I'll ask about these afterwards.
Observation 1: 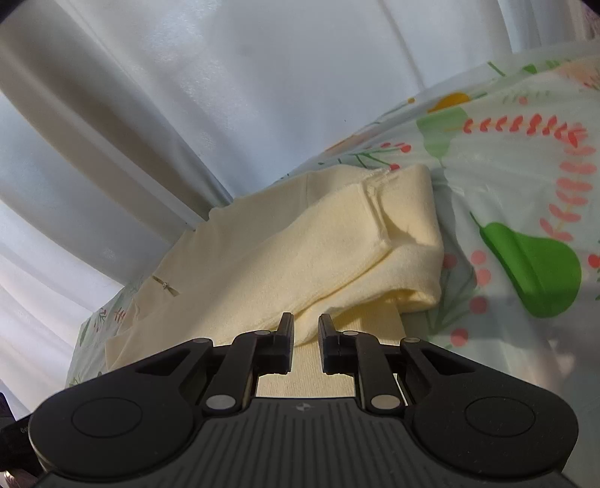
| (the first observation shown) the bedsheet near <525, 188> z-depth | 16.1 centimetres |
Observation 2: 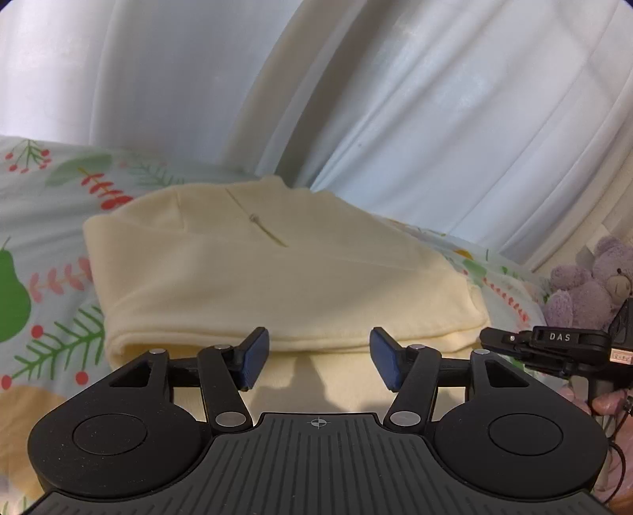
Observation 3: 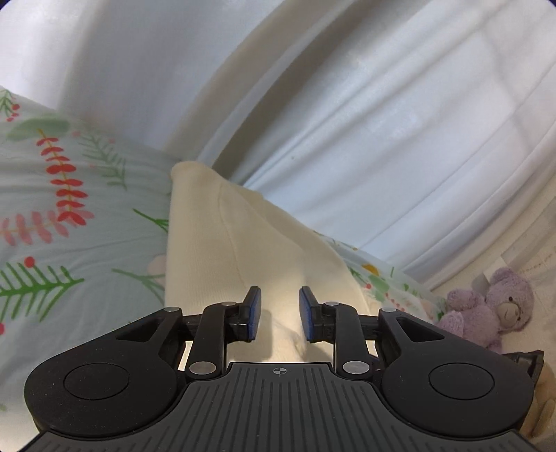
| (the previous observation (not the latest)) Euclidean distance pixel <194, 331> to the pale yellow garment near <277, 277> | 9.8 centimetres |
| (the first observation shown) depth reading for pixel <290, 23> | 25.2 centimetres |
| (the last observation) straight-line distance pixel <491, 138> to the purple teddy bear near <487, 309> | 46.4 centimetres |
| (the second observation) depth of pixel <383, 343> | 12.0 centimetres |
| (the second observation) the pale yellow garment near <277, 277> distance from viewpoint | 27.0 centimetres |
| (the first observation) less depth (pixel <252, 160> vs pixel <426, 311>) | Pixel <426, 311> |
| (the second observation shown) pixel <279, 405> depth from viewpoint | 18.9 centimetres |
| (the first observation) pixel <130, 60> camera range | 23.6 centimetres |
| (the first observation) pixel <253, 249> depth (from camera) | 28.5 centimetres |
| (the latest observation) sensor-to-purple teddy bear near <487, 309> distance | 53.6 centimetres |
